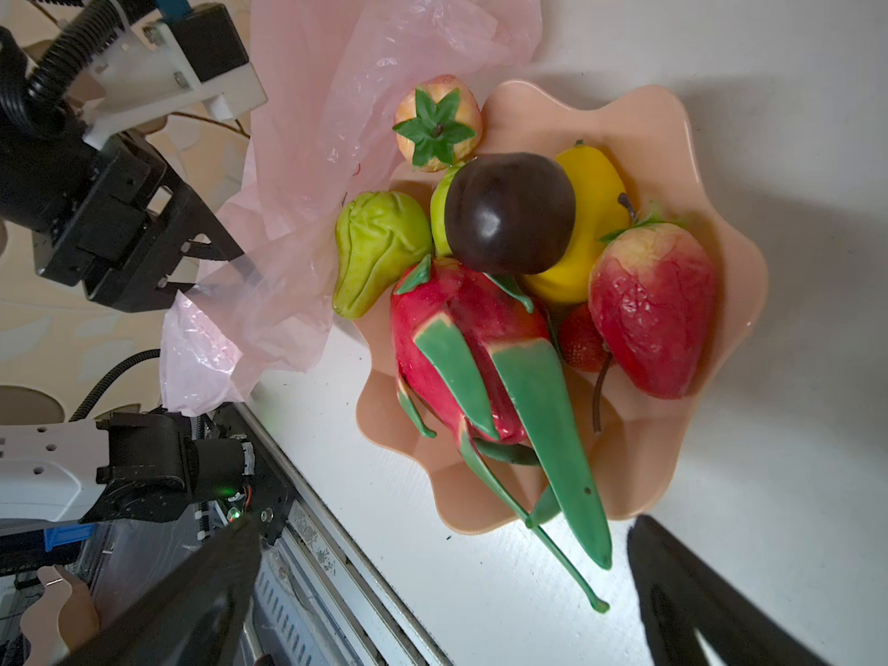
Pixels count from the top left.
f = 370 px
### Of the dragon fruit at pixel (451, 323) and the yellow fruit at pixel (590, 190), which one is closer to the gripper's fingertips?
The dragon fruit.

### To open up space between the gripper and the dark purple ball, which way should the gripper move sideways?
Left.

### Looking from the dragon fruit at pixel (451, 323) in the image, is the dark purple ball up or down?
Up.

